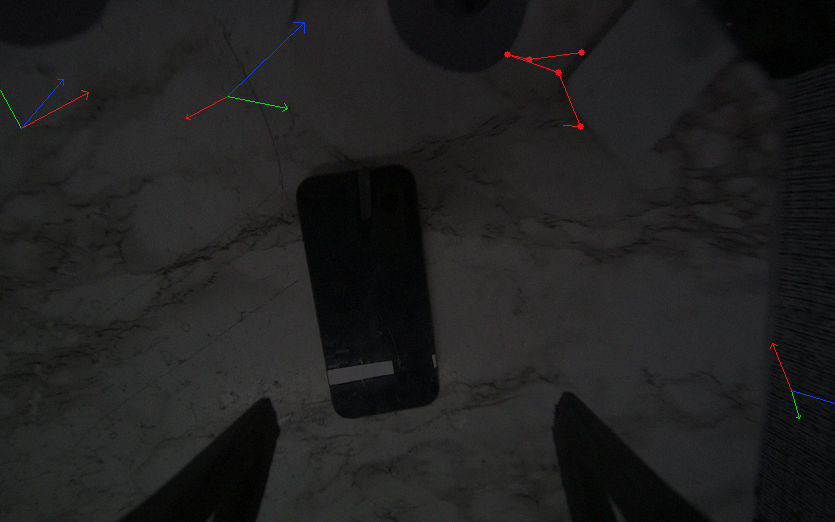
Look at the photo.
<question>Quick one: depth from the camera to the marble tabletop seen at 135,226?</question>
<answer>17.4cm</answer>
